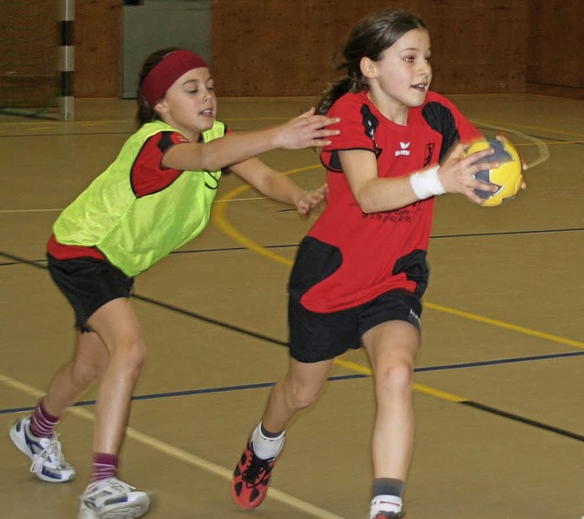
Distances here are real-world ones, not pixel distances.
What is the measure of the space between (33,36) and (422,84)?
2160 cm

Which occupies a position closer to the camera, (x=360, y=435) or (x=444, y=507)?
(x=444, y=507)

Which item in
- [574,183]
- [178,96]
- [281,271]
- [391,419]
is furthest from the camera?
[574,183]

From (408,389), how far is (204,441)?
1840mm

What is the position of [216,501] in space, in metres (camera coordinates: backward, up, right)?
(-6.48, -0.67, -0.21)

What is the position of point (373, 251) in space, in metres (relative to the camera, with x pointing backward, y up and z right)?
(-6.00, 0.02, 0.21)

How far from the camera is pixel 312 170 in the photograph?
62.5ft

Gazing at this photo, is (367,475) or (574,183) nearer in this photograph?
(367,475)

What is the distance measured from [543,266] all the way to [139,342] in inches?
252

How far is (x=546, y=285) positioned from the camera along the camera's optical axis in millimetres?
11656

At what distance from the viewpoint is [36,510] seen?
6.34 m

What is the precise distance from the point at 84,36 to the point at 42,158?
9339 mm

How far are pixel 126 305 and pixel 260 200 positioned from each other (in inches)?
386

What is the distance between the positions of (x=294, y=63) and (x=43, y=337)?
69.7 ft

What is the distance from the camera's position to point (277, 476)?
685 centimetres

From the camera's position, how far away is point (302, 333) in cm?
610

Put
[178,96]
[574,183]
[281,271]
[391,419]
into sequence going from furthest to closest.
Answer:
[574,183], [281,271], [178,96], [391,419]

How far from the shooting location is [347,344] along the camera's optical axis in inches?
241

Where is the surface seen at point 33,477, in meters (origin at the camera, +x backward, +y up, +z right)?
(-6.82, -0.64, -0.76)

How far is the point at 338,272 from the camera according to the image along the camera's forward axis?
6.01m

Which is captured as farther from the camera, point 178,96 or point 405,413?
point 178,96

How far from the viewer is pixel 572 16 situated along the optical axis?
3156 centimetres

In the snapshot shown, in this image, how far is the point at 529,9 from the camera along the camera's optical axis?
33187 millimetres
